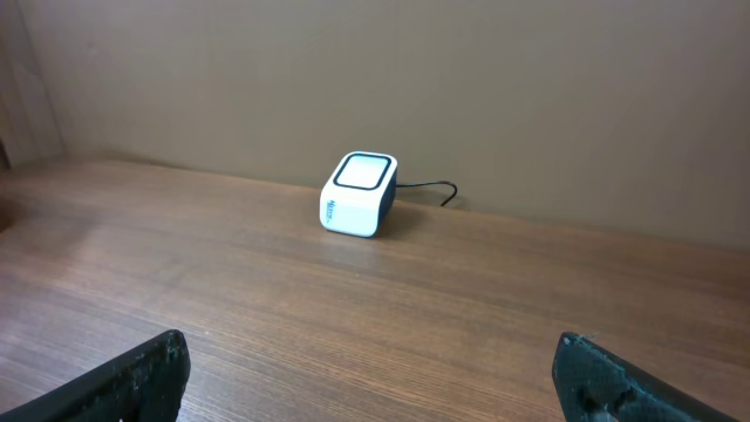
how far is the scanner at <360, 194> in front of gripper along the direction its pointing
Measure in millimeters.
417mm in the pointing direction.
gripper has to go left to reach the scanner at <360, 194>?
Yes.
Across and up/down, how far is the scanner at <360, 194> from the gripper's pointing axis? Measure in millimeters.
The gripper should go 18mm to the left and 127mm down.
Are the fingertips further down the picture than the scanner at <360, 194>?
Yes.
